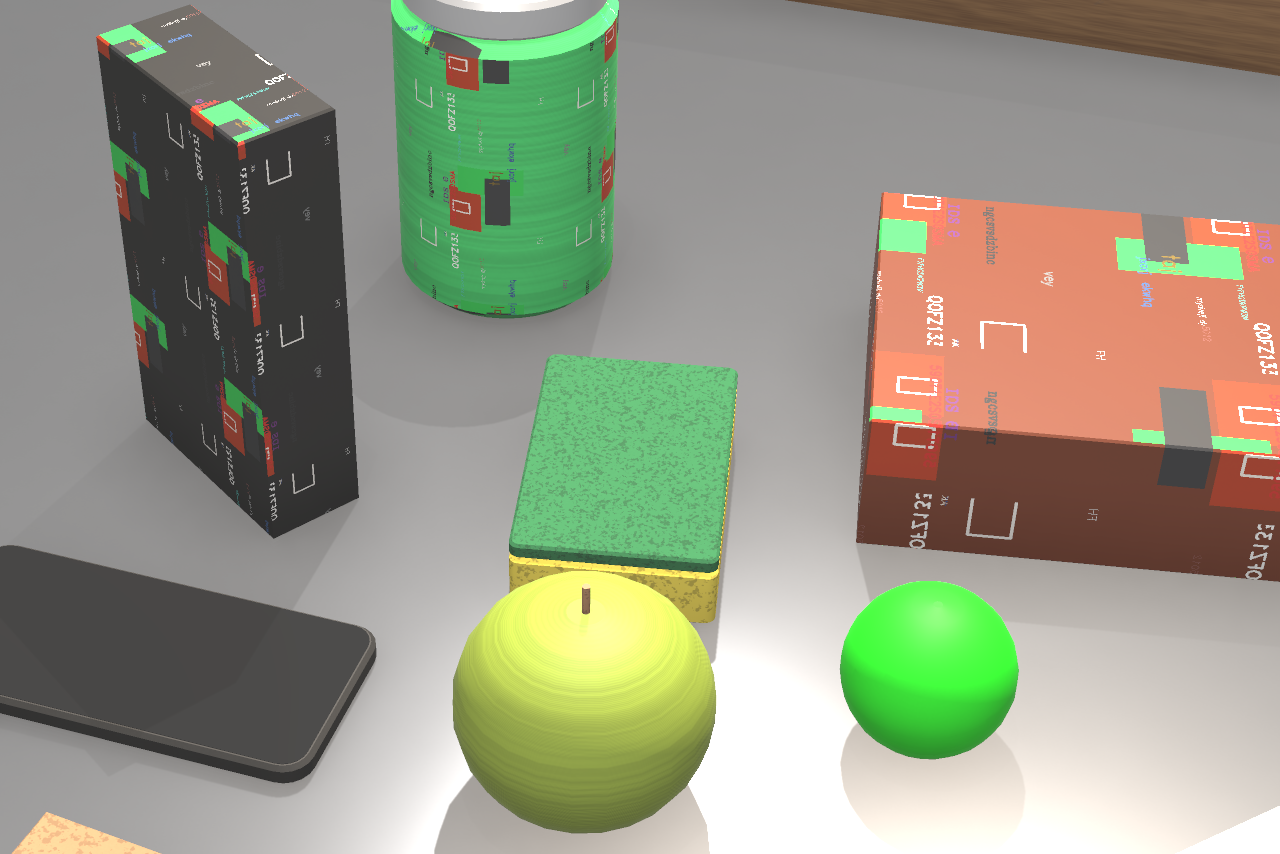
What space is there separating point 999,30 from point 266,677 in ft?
1.794

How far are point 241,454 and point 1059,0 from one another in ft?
1.631

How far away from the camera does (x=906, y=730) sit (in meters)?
0.735

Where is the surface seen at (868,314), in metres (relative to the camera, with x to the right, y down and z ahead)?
(0.093, -0.046, 0.957)

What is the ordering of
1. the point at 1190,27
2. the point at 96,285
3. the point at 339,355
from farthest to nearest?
the point at 1190,27, the point at 96,285, the point at 339,355

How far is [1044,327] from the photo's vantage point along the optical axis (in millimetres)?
856

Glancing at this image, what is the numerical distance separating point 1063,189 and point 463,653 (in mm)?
432

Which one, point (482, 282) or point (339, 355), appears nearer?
point (339, 355)

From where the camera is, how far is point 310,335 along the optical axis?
800 millimetres

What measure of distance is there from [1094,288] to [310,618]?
31.3cm

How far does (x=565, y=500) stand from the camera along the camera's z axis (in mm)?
814

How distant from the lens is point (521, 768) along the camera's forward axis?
2.282ft

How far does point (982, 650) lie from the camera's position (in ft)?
2.404

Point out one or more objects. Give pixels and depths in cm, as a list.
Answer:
- sponge (628, 477): 82.5 cm
- box (234, 263): 77.3 cm

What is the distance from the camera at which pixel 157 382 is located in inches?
34.11

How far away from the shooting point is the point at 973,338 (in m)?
0.849

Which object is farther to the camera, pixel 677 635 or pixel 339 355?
pixel 339 355

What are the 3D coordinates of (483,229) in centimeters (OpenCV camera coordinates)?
(-6.1, -7.7, 91.5)
